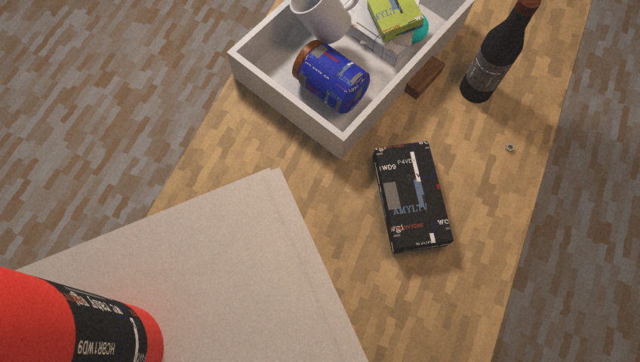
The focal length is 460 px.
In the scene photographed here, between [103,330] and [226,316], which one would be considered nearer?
[103,330]

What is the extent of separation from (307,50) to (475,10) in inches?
15.12

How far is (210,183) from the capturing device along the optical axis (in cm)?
78.4

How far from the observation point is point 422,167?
2.492ft

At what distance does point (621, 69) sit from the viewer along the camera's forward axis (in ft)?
6.364

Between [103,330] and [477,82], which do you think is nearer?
[103,330]

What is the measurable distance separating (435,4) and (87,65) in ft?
5.101

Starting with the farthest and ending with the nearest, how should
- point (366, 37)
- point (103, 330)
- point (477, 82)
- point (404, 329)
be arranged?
point (366, 37)
point (477, 82)
point (404, 329)
point (103, 330)

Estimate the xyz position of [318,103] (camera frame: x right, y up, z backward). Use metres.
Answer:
(-0.002, 0.141, -0.840)

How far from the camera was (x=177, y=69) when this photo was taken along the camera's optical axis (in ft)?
6.238

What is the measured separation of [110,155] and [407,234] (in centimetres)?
140.9

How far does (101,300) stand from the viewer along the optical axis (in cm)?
29.6

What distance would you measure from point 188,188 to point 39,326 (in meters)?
0.586

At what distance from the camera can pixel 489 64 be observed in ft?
2.452

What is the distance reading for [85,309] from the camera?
0.257 metres

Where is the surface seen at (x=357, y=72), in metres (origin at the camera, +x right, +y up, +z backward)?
(0.062, 0.181, -0.769)

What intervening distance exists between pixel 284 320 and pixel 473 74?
58.8 centimetres

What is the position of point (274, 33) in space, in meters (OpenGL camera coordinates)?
(-0.085, 0.274, -0.856)

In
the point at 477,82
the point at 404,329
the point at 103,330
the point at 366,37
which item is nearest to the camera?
the point at 103,330

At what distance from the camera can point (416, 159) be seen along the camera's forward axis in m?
0.764

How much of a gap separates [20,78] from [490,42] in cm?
189.3

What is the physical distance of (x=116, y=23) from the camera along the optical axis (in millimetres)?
1981
